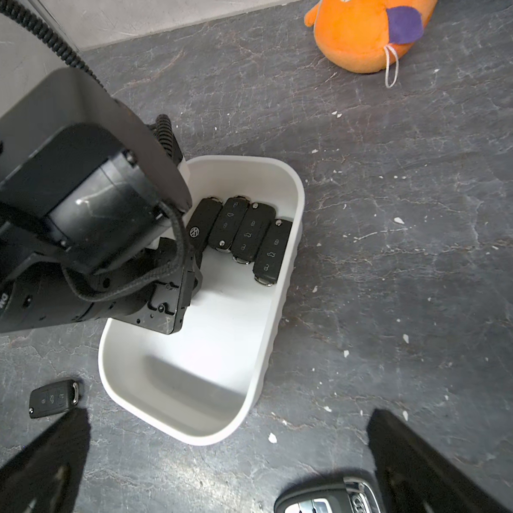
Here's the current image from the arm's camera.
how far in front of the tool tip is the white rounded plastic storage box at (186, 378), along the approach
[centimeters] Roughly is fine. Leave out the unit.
15
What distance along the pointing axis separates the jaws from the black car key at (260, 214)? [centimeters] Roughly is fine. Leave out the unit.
24
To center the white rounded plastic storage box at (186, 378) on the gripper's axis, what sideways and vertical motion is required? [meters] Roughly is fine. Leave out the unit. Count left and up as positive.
[+0.05, -0.15]
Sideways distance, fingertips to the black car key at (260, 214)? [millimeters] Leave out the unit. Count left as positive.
-29
